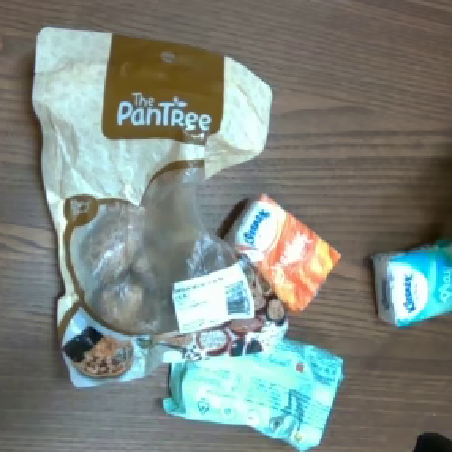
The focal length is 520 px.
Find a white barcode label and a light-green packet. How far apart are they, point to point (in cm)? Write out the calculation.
White barcode label: at (212, 297), depth ≈ 30.9 cm
Light-green packet: at (264, 391), depth ≈ 34.5 cm
Gap across the image ≈ 7.5 cm
Depth gap = 34.5 - 30.9 = 3.6 cm
Distance = √(gap across the image² + depth gap²) = √(7.5² + 3.6²) = 8.3 cm
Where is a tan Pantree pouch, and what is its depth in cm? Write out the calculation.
Pixel: (152, 108)
Opposite edges: (148, 41), (169, 361)
Apparent size = √((169 - 148)² + (361 - 41)²) = 321 px
True size ≈ 19.3 cm
Distance from the camera = focal length × true size / apparent size = 520 × 19.3 / 321 = 31.3 cm
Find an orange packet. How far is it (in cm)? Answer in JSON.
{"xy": [293, 256], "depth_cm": 35.1}
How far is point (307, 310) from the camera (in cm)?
38.5
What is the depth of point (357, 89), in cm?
39.8
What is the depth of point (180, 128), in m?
0.287
